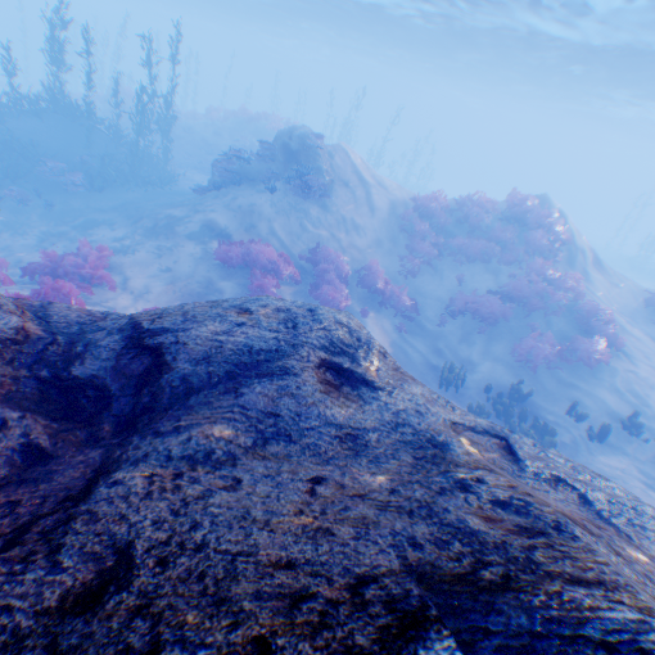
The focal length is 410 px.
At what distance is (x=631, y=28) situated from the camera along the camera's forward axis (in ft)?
68.7

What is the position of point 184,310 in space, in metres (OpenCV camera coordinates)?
(-1.62, -0.20, 4.51)

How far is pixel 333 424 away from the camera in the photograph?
3801 mm

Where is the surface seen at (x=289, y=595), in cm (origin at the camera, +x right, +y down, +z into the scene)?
(-17, 116, 180)

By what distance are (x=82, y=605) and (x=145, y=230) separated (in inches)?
598

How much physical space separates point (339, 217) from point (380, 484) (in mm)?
14202

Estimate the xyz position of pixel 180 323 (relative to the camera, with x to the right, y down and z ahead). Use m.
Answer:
(-1.57, -0.05, 4.27)

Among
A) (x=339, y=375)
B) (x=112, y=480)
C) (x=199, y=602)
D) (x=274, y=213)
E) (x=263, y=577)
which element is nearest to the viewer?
(x=199, y=602)

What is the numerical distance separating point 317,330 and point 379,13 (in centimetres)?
3461

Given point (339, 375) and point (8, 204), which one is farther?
point (8, 204)

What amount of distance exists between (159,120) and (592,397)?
22.6 metres

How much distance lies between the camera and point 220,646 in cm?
147

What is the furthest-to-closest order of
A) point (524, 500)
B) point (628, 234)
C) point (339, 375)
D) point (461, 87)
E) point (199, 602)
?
point (628, 234)
point (461, 87)
point (339, 375)
point (524, 500)
point (199, 602)

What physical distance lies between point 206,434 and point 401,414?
192 cm

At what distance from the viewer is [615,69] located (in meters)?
28.6

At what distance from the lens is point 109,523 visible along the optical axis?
7.78ft

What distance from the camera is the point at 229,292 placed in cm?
1214

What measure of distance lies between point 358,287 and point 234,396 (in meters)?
11.2

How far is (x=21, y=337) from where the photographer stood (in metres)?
3.73

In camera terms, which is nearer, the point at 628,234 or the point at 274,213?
the point at 274,213

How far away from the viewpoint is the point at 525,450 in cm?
461

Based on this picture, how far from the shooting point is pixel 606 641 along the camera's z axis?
179 cm
